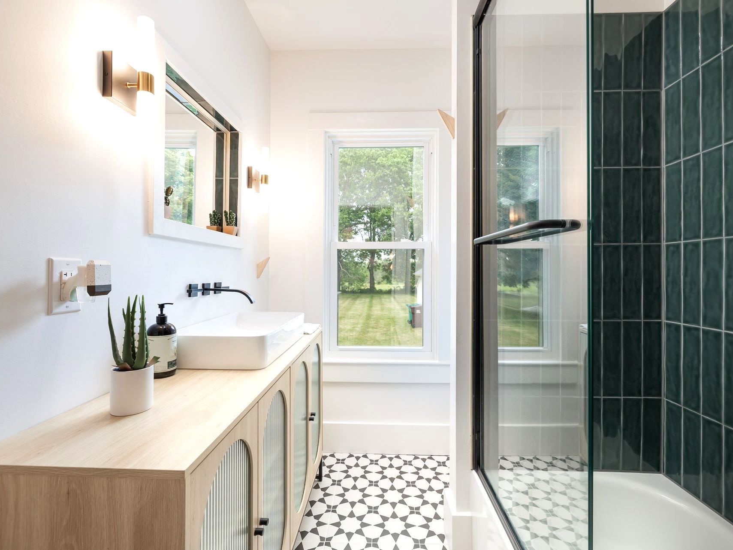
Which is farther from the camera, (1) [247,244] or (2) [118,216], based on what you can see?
(1) [247,244]

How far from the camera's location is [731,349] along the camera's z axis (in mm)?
1384

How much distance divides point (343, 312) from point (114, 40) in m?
1.86

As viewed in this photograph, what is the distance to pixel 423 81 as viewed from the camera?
2485mm

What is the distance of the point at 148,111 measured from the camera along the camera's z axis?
1.25 metres

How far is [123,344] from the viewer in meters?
1.02

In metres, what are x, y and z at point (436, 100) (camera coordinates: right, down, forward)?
(0.45, -1.11, 2.47)

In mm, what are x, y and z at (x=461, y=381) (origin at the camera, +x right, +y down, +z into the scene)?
(389, 436, 1597)

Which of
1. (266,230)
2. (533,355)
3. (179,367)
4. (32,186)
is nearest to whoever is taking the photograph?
(32,186)

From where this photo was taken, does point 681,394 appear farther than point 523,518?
Yes

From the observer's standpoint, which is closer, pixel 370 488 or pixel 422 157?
pixel 370 488

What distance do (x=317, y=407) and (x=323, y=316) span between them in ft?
2.19

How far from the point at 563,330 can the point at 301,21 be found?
221 centimetres

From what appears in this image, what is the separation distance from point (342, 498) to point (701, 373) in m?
1.67

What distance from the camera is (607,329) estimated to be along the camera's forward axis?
5.48 feet

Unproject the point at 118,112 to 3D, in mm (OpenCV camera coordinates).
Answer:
(-709, -465, 1118)

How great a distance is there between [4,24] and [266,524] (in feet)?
4.22

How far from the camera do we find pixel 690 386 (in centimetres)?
154

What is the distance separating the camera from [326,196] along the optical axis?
8.38 feet

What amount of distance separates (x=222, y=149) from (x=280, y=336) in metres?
0.98

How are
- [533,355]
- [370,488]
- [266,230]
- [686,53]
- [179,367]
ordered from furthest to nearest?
[266,230]
[370,488]
[686,53]
[179,367]
[533,355]

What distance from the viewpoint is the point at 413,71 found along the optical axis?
8.16 feet

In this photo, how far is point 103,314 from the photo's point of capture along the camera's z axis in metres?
1.05
